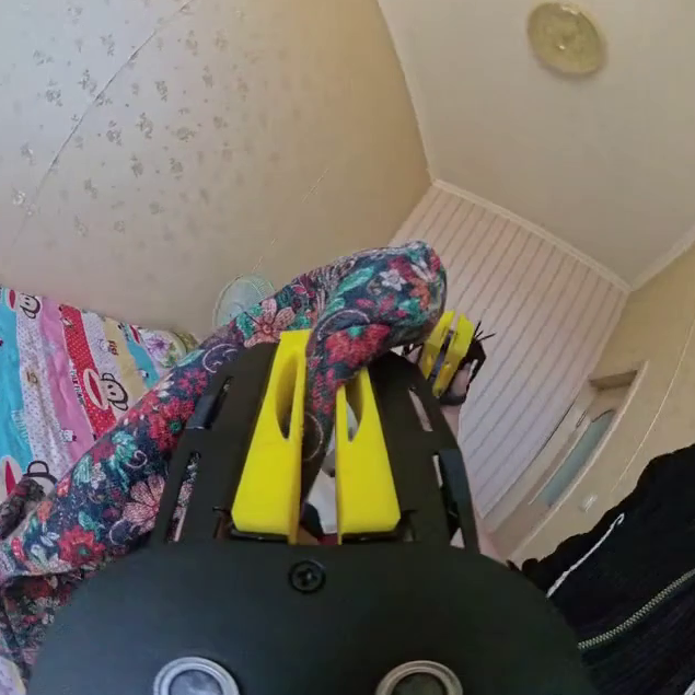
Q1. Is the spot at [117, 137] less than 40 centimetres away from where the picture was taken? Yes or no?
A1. No.

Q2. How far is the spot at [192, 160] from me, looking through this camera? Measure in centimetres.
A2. 116.7

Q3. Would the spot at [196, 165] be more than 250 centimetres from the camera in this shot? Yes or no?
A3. No.

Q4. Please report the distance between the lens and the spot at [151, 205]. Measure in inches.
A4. 44.5

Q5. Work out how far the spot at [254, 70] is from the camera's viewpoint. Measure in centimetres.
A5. 110.7

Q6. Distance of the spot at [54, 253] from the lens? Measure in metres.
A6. 0.868

